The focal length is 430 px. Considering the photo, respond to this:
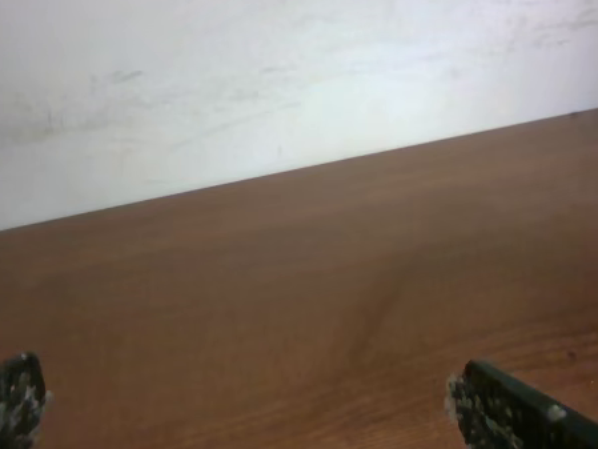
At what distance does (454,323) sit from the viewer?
348mm

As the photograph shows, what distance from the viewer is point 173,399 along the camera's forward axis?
30.4 centimetres

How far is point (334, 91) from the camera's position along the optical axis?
611 mm

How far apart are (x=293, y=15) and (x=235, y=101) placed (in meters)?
0.132

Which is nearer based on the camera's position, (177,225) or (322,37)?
(177,225)

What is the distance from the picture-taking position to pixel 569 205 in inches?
19.14

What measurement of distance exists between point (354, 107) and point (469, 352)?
405mm

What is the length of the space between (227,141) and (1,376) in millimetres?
550

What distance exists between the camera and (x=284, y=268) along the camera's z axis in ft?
1.417

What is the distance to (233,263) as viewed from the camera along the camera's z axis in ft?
1.474

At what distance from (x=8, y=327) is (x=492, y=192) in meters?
0.538

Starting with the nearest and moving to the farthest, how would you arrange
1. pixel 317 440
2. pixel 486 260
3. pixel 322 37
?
pixel 317 440
pixel 486 260
pixel 322 37

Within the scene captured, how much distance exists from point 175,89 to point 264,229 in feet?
0.737

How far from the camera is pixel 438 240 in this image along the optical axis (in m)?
0.450

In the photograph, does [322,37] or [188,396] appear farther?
[322,37]

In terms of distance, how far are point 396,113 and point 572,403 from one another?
1.510ft

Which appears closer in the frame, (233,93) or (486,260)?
(486,260)

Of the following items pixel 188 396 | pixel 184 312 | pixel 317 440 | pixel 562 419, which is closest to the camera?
pixel 562 419

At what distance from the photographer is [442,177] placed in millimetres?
575

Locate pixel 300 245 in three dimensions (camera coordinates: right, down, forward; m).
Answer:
(0.000, 0.023, 0.466)

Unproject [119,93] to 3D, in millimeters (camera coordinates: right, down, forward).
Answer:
(-232, -168, 536)

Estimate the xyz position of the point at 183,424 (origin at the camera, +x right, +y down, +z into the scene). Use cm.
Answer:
(-7.9, 13.5, 28.5)

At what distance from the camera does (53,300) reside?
41.7 cm
